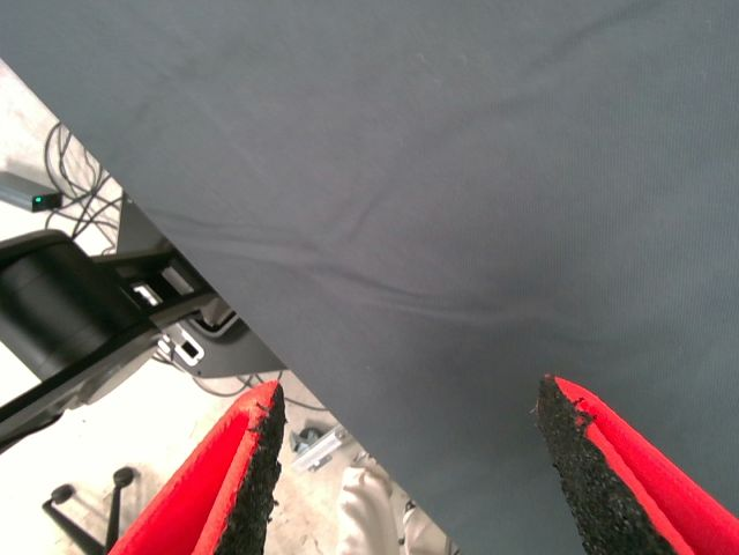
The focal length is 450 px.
Order point (x=634, y=490) and point (x=64, y=306) by distance to the camera: which is closest? point (x=634, y=490)
Order point (x=21, y=132) and point (x=318, y=334) by distance to the camera: which is closest? point (x=318, y=334)
Order point (x=688, y=102) and point (x=259, y=38) by distance to the camera: which is closest? point (x=688, y=102)
